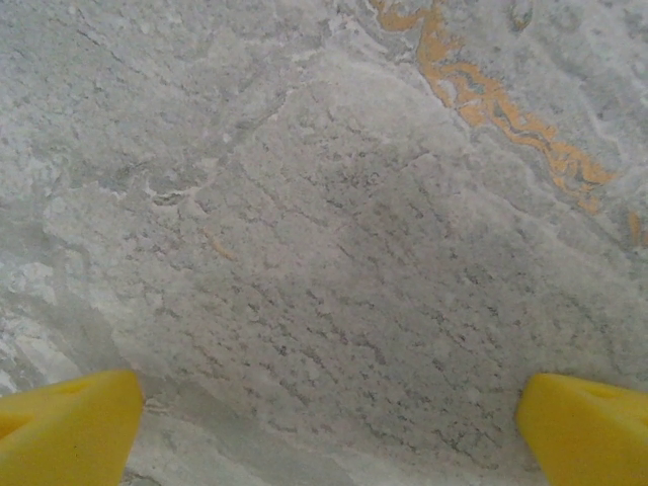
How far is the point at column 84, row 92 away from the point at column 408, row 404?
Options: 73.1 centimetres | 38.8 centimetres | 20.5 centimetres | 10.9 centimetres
10.9 centimetres
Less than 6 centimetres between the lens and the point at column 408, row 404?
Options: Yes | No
No
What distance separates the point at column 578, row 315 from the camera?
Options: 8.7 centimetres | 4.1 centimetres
8.7 centimetres
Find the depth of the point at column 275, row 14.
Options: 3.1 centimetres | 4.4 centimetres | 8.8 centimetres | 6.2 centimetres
8.8 centimetres
